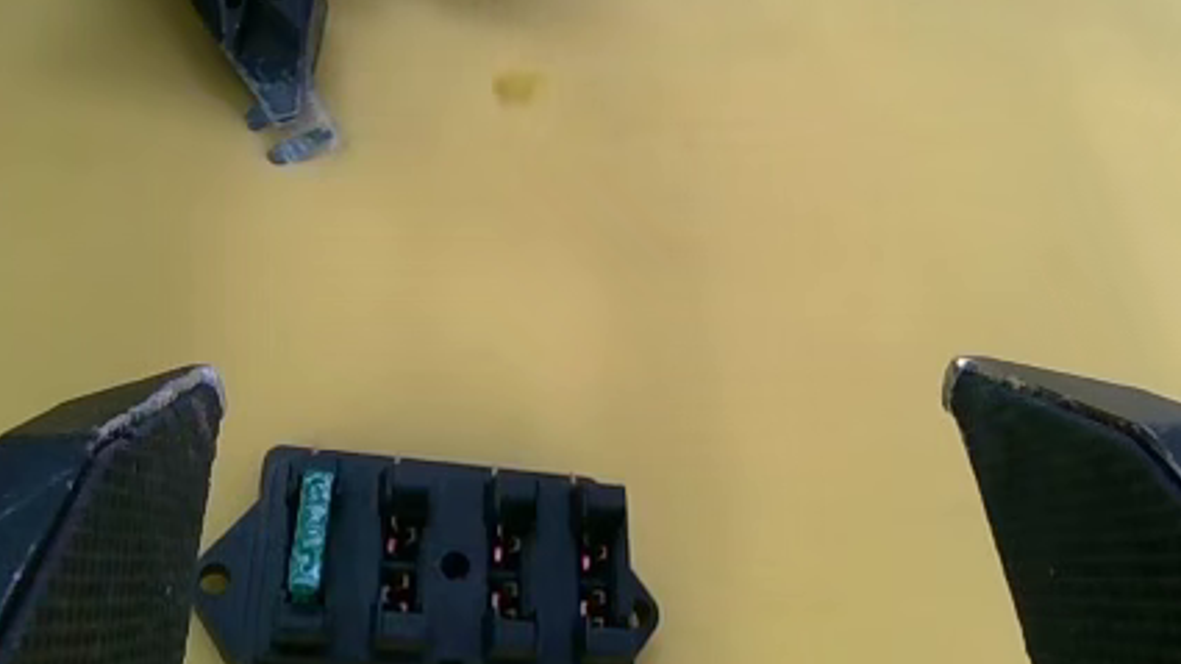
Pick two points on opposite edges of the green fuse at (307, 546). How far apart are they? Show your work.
Actual size ≈ 2.0 cm
Edge pixels: (301, 604), (317, 472)
Size in pixels = √((317 − 301)² + (604 − 472)²) = 133 px
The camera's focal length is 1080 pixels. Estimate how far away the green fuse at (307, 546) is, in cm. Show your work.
Depth = focal length × actual size / size in pixels = 1080 × 2.0 / 133 = 16.2 cm
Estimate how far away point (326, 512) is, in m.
0.17
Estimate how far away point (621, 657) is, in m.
0.17
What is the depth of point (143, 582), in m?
0.08
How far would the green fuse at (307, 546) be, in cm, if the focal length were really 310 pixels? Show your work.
Depth = focal length × actual size / size in pixels = 310 × 2.0 / 133 = 4.7 cm
